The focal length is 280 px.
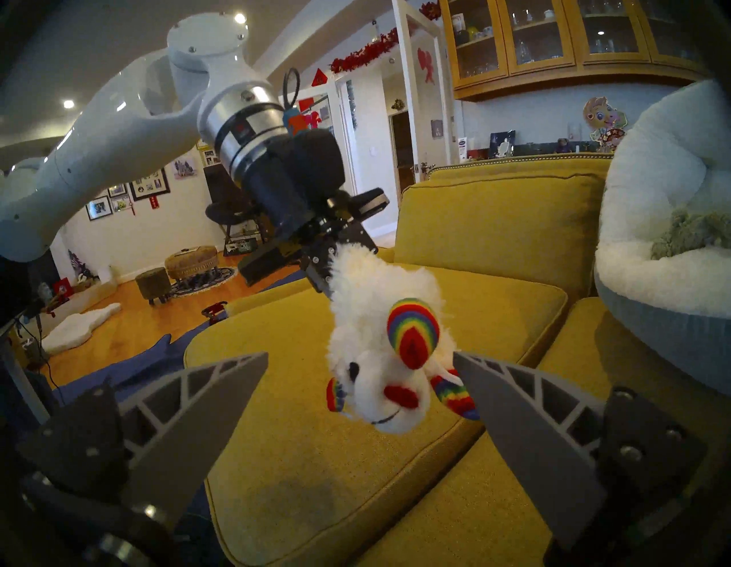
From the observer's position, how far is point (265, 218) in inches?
9.05

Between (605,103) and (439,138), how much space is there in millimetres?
1134

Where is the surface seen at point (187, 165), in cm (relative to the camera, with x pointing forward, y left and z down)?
(430.9, 290.5, -193.3)

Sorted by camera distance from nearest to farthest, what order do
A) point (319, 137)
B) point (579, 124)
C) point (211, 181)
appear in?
point (319, 137)
point (579, 124)
point (211, 181)

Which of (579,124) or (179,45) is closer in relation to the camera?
(179,45)

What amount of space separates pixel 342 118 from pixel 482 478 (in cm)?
374.5

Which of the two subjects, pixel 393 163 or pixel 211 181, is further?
pixel 211 181

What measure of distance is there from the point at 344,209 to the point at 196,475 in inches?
8.00

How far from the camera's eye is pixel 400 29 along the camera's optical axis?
1496 millimetres

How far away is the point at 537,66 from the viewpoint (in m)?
1.335

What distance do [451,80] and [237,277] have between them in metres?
3.001

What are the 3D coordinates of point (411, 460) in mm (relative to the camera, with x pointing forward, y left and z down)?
(286, -56, 196)

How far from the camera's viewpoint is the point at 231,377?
0.085 metres

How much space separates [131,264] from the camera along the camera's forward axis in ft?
13.142

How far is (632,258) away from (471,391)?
368mm

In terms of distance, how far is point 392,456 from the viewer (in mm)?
286

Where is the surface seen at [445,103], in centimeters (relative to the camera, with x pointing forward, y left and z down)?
(201.1, -66.1, -137.0)

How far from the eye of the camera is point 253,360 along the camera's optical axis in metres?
0.098

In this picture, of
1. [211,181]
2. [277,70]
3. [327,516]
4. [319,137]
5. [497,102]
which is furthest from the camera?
[211,181]

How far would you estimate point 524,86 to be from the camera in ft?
4.975

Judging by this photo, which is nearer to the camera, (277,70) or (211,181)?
(277,70)

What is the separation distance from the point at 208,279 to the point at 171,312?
0.814 m

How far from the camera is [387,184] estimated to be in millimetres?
3782
